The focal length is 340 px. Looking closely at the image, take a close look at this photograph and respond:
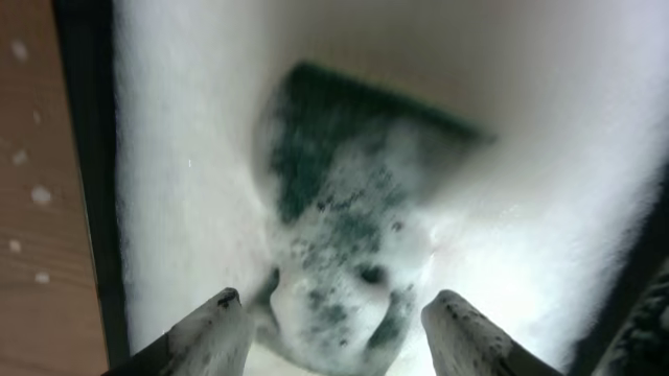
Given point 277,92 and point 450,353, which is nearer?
point 450,353

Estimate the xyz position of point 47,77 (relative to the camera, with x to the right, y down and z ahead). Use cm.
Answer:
(-12.2, -4.7, 14.2)

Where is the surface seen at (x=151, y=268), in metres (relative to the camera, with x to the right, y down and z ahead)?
(-0.092, 0.040, 0.167)

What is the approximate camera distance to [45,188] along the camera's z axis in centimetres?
16.1

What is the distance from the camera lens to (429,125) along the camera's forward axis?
11.3 cm

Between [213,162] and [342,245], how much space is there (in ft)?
0.195

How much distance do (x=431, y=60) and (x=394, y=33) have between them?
0.014 meters

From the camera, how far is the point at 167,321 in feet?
0.589

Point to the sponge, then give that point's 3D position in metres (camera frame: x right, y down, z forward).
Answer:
(345,251), at (0.003, 0.023, 0.128)

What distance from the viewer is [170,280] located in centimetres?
16.7

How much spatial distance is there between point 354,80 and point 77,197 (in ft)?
0.476

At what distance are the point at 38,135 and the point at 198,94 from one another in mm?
90

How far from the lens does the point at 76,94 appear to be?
5.41 inches

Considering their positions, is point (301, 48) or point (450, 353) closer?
point (450, 353)

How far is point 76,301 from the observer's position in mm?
186

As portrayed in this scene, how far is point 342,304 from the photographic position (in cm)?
13.3

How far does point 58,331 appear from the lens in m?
0.196

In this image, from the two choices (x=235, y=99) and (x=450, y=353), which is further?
(x=235, y=99)
